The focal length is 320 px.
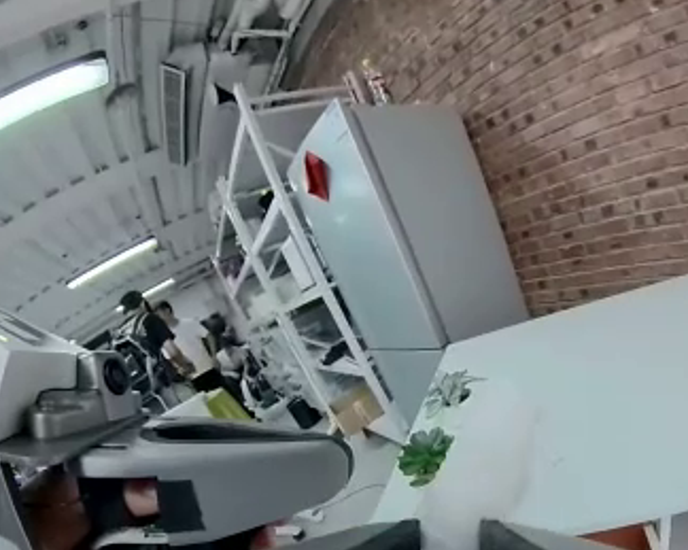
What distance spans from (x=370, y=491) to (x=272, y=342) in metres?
1.569

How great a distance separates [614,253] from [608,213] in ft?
0.496

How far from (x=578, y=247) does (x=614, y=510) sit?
3.741ft

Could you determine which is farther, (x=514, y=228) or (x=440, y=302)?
(x=514, y=228)

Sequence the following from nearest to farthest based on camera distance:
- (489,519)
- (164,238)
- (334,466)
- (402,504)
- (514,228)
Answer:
(489,519) < (334,466) < (402,504) < (514,228) < (164,238)

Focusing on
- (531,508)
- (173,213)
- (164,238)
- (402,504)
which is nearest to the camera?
(531,508)

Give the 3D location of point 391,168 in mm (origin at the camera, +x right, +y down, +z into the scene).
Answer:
(140, -343, 1051)

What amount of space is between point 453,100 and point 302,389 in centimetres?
237.3

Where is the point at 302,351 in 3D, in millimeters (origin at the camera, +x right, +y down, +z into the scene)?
(-295, 509, 2222)

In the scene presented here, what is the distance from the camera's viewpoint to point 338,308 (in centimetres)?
146.2

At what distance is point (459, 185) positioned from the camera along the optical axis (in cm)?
117.5

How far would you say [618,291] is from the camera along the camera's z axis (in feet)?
3.007

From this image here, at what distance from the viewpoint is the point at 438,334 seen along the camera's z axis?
3.300ft

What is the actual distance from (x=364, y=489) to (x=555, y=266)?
147.7cm

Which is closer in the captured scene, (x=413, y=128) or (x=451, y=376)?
(x=451, y=376)

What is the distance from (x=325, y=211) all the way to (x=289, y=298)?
116.5cm

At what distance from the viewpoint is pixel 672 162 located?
66.9cm

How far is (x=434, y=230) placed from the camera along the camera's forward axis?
1079mm

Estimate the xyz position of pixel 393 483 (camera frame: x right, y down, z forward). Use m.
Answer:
(0.053, 0.275, 0.368)

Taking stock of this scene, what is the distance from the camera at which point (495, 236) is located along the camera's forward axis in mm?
1217

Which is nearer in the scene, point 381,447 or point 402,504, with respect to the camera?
point 402,504

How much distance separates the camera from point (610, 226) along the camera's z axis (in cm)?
90.0

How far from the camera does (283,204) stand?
1489mm
